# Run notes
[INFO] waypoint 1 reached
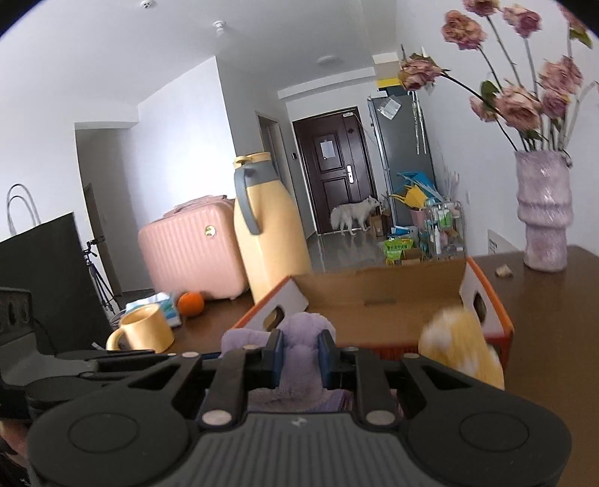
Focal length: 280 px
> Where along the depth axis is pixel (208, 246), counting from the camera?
61 cm
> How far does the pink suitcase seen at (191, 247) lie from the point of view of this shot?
62 cm
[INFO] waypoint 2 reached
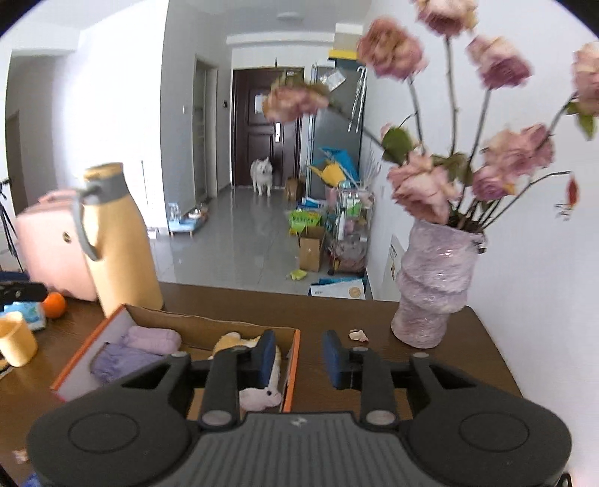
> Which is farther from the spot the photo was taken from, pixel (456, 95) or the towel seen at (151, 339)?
Pixel (456, 95)
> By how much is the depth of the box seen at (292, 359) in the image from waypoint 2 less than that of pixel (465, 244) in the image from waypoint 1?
143 cm
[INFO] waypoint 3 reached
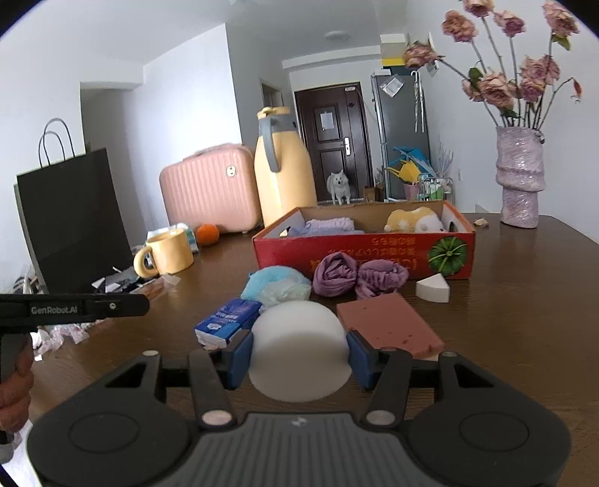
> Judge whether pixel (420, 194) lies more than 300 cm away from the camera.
No
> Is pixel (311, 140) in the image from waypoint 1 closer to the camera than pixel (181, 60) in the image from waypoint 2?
No
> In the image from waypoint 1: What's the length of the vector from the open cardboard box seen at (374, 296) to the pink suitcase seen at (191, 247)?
43 cm
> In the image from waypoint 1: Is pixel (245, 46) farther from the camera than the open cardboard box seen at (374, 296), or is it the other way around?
Pixel (245, 46)
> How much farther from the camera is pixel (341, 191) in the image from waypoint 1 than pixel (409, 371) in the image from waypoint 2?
454 cm
